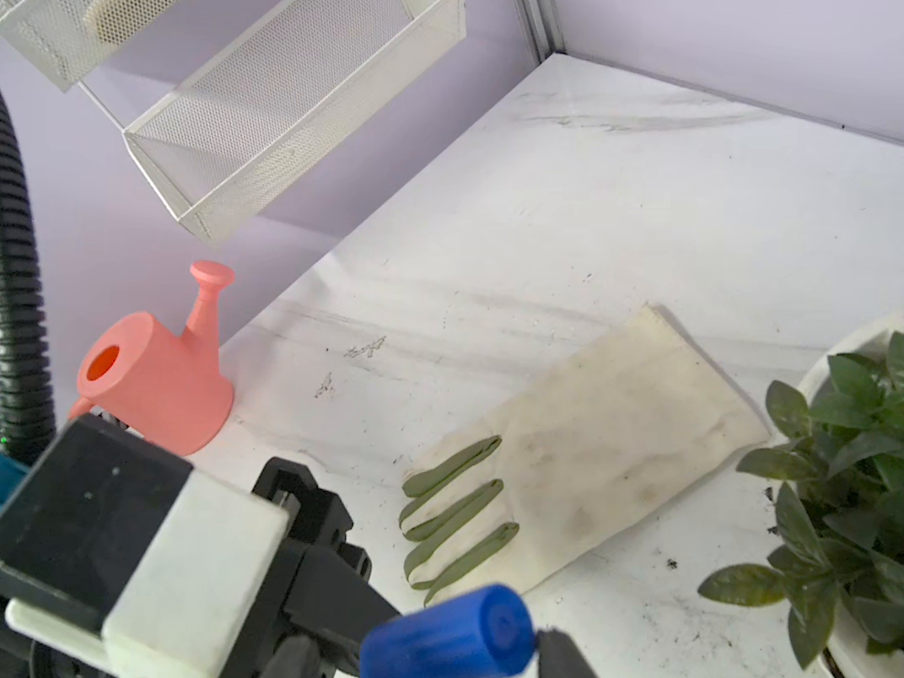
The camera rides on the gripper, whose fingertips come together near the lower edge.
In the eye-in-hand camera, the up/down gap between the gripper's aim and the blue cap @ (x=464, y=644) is 0.6 cm up.
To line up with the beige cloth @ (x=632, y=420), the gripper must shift right.
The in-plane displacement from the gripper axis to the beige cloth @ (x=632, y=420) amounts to 15.5 cm right and 13.9 cm down.
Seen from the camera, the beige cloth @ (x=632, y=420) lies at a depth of 39.8 cm.
